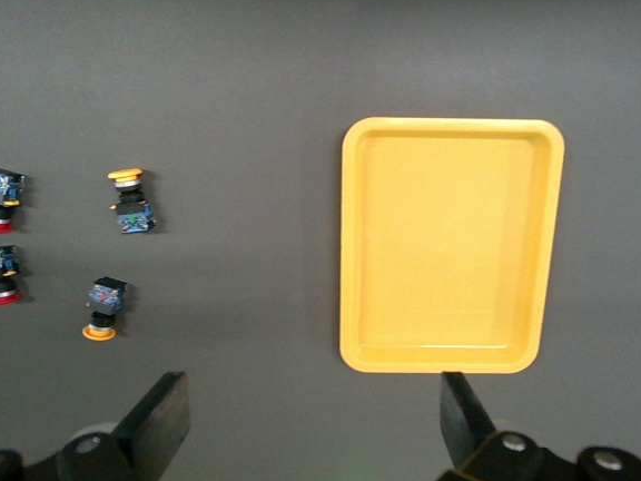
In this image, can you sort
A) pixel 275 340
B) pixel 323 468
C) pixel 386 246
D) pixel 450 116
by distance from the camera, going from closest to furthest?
pixel 450 116, pixel 386 246, pixel 275 340, pixel 323 468

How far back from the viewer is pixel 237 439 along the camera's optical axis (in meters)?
0.650

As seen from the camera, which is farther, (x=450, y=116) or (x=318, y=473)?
(x=318, y=473)

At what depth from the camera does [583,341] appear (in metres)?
0.587

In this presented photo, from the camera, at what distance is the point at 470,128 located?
1.657 ft

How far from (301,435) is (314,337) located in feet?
0.529

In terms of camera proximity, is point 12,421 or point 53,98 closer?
point 53,98

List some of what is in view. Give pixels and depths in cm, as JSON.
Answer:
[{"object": "yellow tray", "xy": [450, 245], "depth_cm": 56.1}]

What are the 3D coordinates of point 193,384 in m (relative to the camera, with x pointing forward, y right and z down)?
(0.631, -0.185, 0.209)

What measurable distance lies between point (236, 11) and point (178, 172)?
0.207 m

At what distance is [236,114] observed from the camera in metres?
0.536

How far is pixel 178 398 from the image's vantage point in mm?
145

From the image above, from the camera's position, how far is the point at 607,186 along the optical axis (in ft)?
1.755

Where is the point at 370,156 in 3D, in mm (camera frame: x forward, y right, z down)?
(538, 62, -105)

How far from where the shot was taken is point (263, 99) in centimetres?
53.1

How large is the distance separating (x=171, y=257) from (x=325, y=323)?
0.227 m

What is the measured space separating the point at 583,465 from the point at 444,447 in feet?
2.018

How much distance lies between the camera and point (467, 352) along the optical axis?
0.590 m
